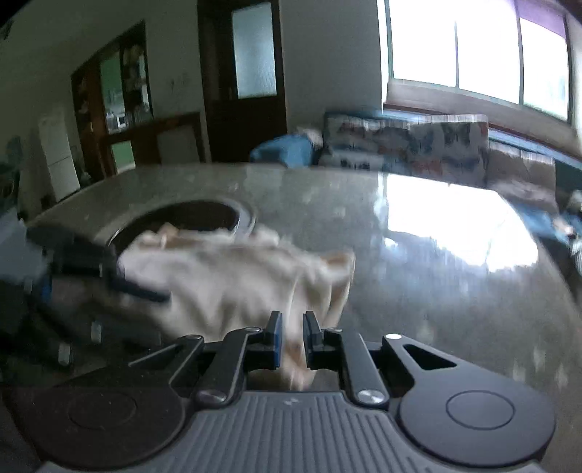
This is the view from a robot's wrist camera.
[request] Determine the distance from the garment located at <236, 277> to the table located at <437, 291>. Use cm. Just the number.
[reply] 20.9
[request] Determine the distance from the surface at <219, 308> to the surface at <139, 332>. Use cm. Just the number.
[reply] 8.0
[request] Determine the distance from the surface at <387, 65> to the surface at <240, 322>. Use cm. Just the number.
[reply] 273.3
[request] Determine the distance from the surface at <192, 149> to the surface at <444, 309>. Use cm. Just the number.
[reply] 292.2
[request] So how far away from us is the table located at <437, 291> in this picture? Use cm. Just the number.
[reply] 25.6
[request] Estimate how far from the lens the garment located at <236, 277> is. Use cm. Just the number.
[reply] 26.2
